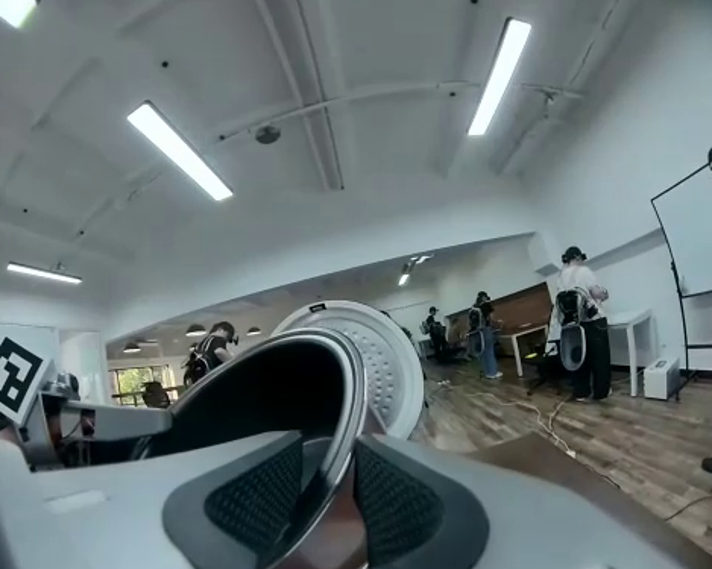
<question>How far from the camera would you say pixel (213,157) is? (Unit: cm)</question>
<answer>Maybe 230.3 cm.</answer>
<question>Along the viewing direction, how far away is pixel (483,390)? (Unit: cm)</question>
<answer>Around 300.0 cm.</answer>
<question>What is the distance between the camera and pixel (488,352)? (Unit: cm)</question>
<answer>Its depth is about 353.1 cm.</answer>
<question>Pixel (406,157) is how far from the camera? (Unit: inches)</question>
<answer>It's about 118.8 in away.</answer>
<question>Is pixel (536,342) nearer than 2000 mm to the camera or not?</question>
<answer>no</answer>
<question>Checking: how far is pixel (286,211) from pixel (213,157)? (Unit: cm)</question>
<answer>Around 125.6 cm.</answer>
